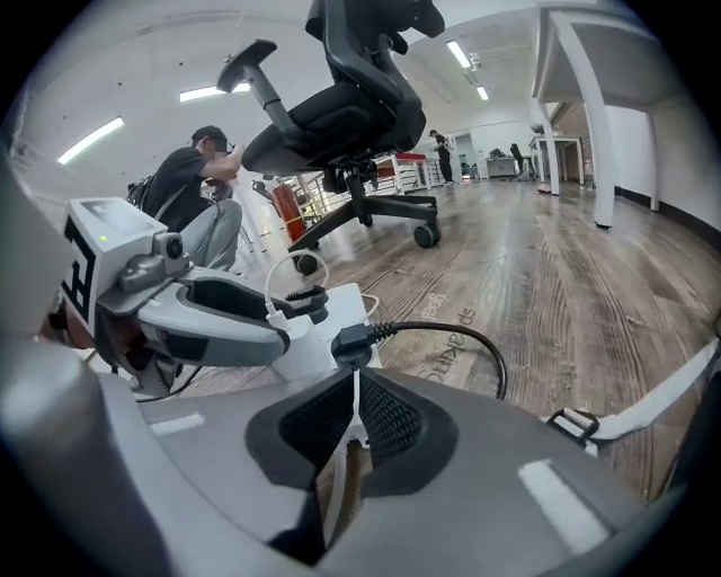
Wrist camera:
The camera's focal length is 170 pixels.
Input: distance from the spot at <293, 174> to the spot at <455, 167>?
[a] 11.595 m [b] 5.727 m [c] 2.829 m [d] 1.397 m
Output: [b]
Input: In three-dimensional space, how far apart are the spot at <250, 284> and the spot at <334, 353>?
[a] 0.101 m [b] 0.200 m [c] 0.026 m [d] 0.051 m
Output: [a]
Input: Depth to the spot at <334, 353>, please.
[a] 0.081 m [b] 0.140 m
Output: [b]
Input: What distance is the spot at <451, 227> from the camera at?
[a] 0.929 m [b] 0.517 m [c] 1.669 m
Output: [b]
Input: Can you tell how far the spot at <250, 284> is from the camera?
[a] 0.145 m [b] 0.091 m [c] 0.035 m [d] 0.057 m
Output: [a]
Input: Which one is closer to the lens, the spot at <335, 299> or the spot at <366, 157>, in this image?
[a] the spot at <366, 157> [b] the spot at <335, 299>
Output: [b]
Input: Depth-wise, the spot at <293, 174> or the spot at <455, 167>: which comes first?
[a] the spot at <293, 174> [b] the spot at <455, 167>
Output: [a]
